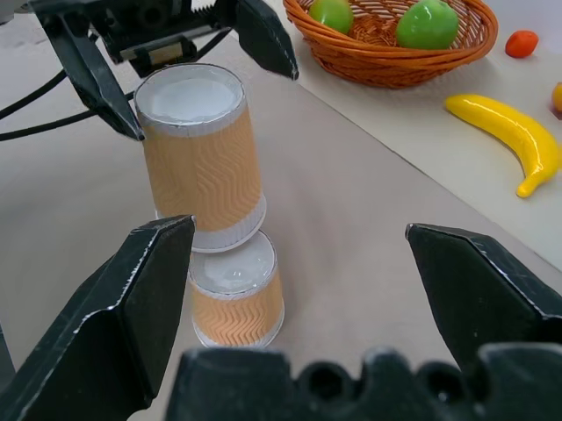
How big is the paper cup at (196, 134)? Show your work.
Real size: about 9.8 cm
Endpoints: (184, 64), (218, 251)
Size in pixels = sqrt((218 - 184)^2 + (251 - 64)^2) = 190 px
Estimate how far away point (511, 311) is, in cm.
6.3
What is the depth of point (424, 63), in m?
0.394
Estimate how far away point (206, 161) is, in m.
0.159
